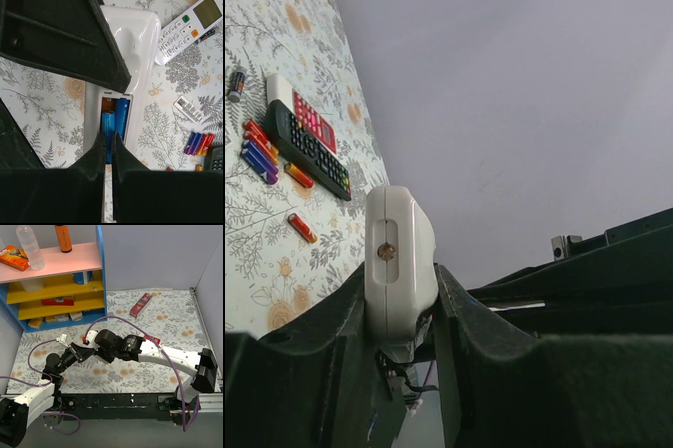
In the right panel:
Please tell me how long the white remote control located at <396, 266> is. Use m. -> 0.047
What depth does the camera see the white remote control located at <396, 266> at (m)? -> 0.103
